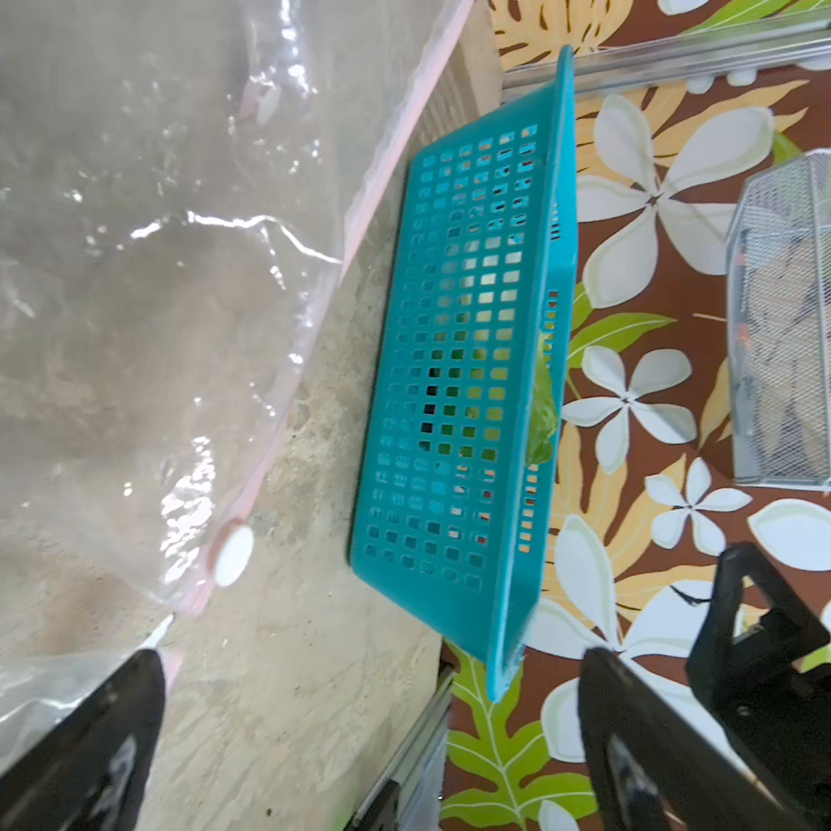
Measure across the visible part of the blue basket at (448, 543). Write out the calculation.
Real span ≈ 29.3 cm
Edge pixels: (436, 629), (515, 101)
Span in the image = √((515 − 436)² + (629 − 101)²) = 534 px
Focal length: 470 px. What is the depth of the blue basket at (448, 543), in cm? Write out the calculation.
Distance from the camera = focal length × real span ÷ span in the image = 470 × 29.3 ÷ 534 = 25.8 cm
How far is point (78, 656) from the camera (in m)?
0.143
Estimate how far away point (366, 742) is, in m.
0.362
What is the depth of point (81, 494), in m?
0.139
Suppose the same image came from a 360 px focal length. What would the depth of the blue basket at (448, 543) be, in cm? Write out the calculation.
Distance from the camera = focal length × real span ÷ span in the image = 360 × 29.3 ÷ 534 = 19.8 cm
